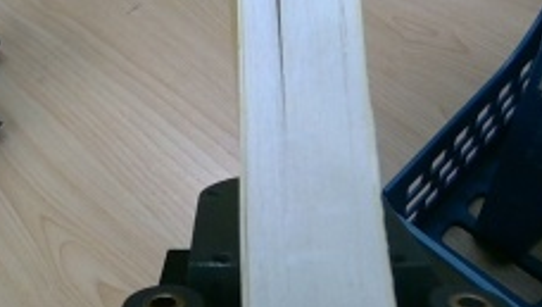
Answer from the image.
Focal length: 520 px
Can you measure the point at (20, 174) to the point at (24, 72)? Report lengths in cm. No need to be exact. Best guess: 11 cm.
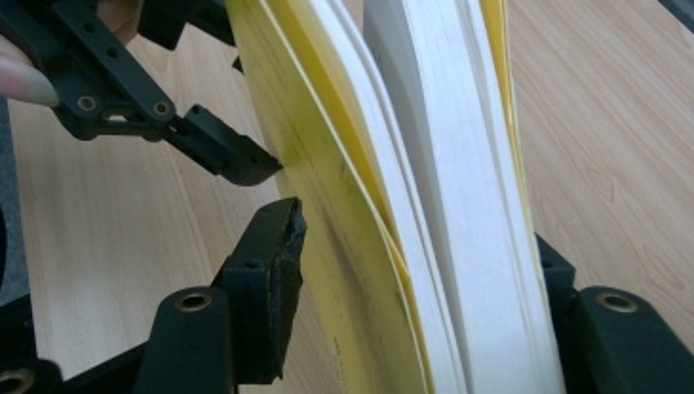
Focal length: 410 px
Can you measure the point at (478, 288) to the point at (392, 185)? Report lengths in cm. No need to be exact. Best guess: 2 cm.
